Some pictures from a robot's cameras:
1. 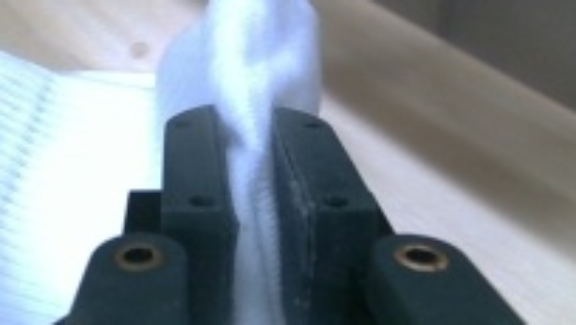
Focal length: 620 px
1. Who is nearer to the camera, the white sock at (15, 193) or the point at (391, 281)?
the point at (391, 281)
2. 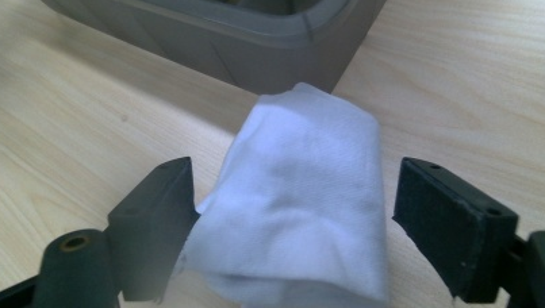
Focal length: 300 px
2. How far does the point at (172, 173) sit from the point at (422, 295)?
0.124 m
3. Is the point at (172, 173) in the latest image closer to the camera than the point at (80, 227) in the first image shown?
yes
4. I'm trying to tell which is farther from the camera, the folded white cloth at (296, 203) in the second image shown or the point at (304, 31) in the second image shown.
the folded white cloth at (296, 203) in the second image shown
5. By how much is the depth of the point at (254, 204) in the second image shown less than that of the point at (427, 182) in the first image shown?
0.030 m
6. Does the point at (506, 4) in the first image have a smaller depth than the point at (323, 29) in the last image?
no
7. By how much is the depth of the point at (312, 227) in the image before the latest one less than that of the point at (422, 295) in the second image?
0.057 m
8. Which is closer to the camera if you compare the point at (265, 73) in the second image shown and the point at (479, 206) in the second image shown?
the point at (479, 206) in the second image shown
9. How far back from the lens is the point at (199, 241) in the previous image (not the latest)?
0.074 m
